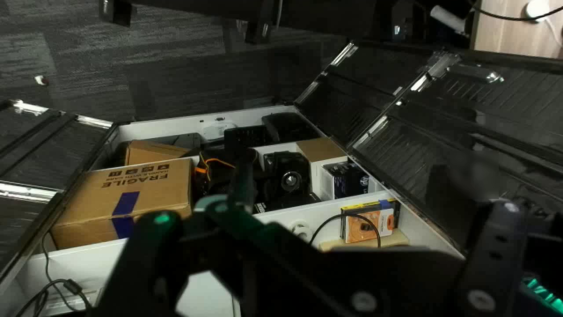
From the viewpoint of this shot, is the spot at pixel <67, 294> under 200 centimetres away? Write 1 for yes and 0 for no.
1
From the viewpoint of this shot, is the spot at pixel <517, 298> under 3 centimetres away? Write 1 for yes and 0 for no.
0
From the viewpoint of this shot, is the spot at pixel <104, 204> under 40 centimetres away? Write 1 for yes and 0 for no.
0
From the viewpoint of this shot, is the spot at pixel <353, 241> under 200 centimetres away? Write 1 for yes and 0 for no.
1
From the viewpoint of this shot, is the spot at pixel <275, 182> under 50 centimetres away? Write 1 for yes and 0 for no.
0
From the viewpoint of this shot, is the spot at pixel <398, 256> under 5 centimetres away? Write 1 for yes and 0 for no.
0
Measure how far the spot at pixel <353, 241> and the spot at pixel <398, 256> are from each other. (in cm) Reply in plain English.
Estimated: 79.1 centimetres.
